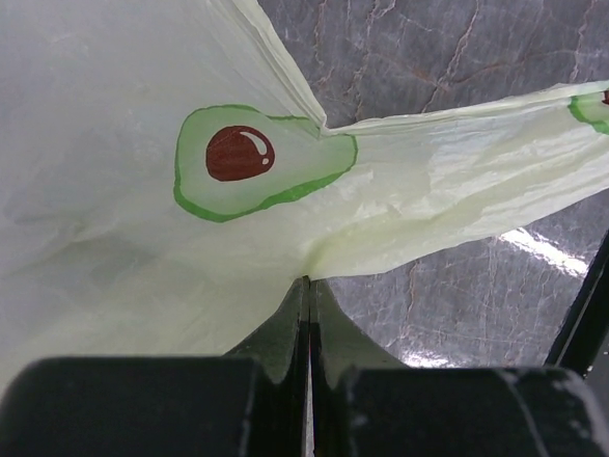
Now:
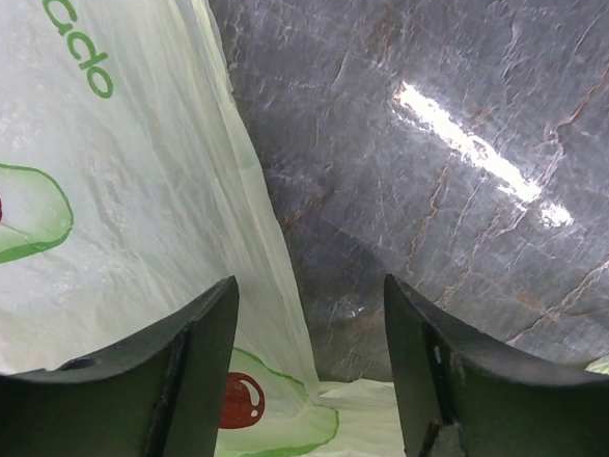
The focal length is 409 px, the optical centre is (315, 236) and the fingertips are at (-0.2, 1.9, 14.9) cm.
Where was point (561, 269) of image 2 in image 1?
[438, 40]
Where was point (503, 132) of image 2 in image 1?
out of view
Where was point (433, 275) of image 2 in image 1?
[340, 62]
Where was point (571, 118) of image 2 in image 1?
out of view
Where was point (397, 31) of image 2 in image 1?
out of view
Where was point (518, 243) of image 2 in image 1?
[400, 20]
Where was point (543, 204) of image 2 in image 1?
out of view
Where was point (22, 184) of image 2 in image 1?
out of view
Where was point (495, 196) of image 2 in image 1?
out of view
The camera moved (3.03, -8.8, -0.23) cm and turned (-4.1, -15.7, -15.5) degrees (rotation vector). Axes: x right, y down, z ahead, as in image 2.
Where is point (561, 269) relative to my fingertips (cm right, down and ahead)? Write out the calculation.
Match in image 1: (438, 40)
Lens distortion: small
Without the rotation = (438, 40) rotated by (4.1, 15.7, 15.5) degrees = (648, 34)
Disparity in y = 34 − 269 = -235 px
Pixels from centre = 34 − 236 = -202 px
Depth = (focal length × move down − pixels from centre × move ahead) / disparity = (409 × (-8.8) − (-202) × (-0.23)) / (-235) = (-3599.2 − 46.46) / (-235) = -3645.66 / (-235) = 15.5 cm
Right of the camera ≈ 9.5 cm
Down from the camera ≈ 1.3 cm
Offset = (right, down, depth) − fingertips = (9.5, 1.3, 15.5) − (-0.2, 1.9, 14.9) = (9.7, -0.6, 0.6) cm
Between the fingers? no
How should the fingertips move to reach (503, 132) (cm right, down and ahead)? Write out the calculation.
Match in image 1: out of view, so can't triangulate
Estimated depth ≈ 13.9 cm
Right of the camera = (x − centre x) × depth / focal length = (503 − 315) × 13.9 / 409 = 6.4 cm
Down from the camera = (y − centre y) × depth / focal length = (132 − 236) × 13.9 / 409 = -3.5 cm
Offset = (right, down, depth) − fingertips = (6.4, -3.5, 13.9) − (-0.2, 1.9, 14.9) = (6.6, -5.4, -1.0) cm
Between the fingers? no
